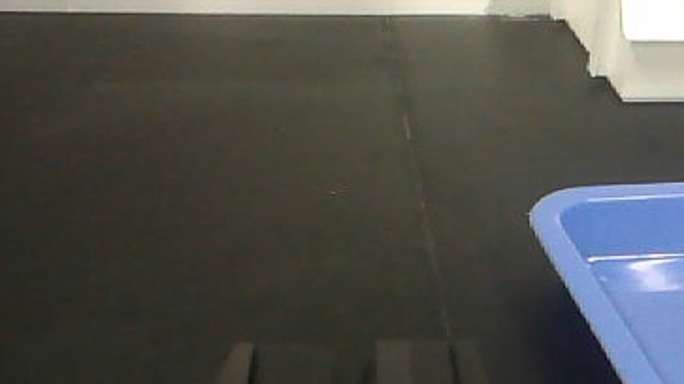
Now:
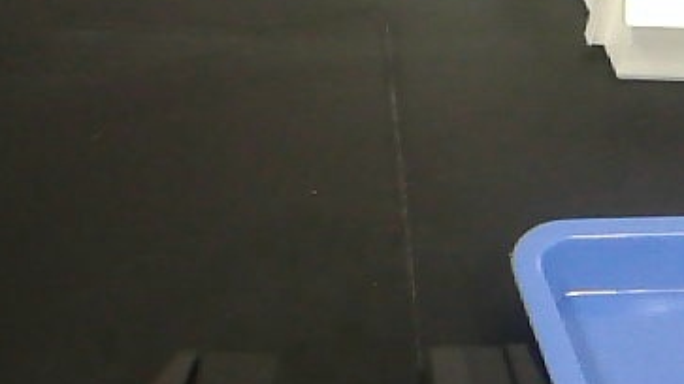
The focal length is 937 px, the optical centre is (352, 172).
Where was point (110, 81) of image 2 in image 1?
[132, 119]
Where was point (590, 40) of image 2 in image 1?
[593, 73]
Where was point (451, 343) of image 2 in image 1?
[477, 304]
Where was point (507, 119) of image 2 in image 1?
[519, 135]
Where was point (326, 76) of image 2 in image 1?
[340, 109]
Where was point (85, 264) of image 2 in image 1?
[109, 253]
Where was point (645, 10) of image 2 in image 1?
[642, 25]
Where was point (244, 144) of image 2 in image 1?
[262, 160]
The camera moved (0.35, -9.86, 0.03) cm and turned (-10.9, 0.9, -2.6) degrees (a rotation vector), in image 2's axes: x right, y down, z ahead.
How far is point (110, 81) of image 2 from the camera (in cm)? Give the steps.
Match in image 1: (132, 119)
Lens distortion: small
Corrected for the turn = (132, 119) rotated by (10.9, -0.9, 2.6) degrees = (116, -75)
Disparity in y = -75 - 81 = -156 px
Pixels from centre = -75 - 172 = -247 px
Depth = (focal length × move down - pixels from centre × move ahead) / disparity = (937 × (-9.86) - (-247) × 0.03) / (-156) = (-9238.82 - (-7.41)) / (-156) = -9231.41 / (-156) = 59.2 cm
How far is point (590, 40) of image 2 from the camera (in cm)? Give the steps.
Match in image 1: (593, 73)
Lens distortion: small
Corrected for the turn = (593, 73) rotated by (10.9, -0.9, 2.6) degrees = (595, -101)
Disparity in y = -101 - 40 = -141 px
Pixels from centre = -101 - 172 = -273 px
Depth = (focal length × move down - pixels from centre × move ahead) / disparity = (937 × (-9.86) - (-273) × 0.03) / (-141) = (-9238.82 - (-8.19)) / (-141) = -9230.63 / (-141) = 65.5 cm
